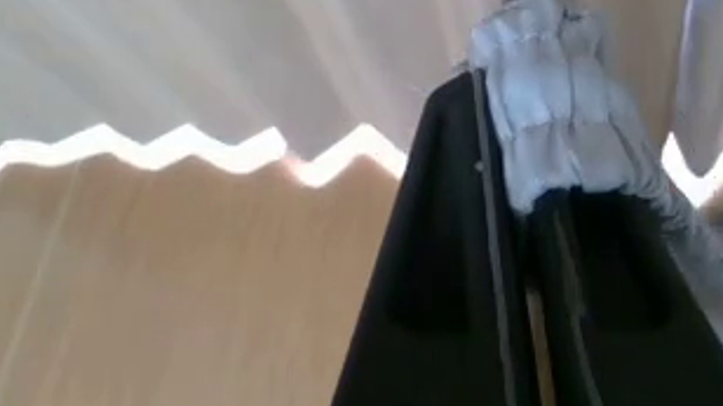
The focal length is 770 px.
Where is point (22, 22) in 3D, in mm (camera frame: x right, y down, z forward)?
(-509, -275, 1206)

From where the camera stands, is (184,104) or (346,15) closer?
(346,15)

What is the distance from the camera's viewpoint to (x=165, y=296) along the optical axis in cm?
148.5

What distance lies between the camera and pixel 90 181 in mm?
1647

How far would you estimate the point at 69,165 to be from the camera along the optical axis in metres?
1.68

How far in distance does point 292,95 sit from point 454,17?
38.3 cm

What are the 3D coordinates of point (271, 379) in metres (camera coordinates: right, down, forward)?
(-0.149, 0.292, 1.355)

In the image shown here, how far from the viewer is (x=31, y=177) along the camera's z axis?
1.70 metres

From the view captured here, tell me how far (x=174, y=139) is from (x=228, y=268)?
287 millimetres

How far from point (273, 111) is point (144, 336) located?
0.47 m

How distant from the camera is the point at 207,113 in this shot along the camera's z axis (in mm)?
1416

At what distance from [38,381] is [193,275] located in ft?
1.07

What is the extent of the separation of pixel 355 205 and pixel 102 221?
524 mm

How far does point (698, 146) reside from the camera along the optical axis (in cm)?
115.0

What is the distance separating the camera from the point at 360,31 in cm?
102.0

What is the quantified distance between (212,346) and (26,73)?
1.855 ft

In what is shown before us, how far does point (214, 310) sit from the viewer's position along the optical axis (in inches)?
56.67

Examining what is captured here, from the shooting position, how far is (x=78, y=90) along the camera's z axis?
140.7 centimetres

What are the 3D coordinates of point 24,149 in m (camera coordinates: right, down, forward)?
(-0.699, -0.117, 1.694)
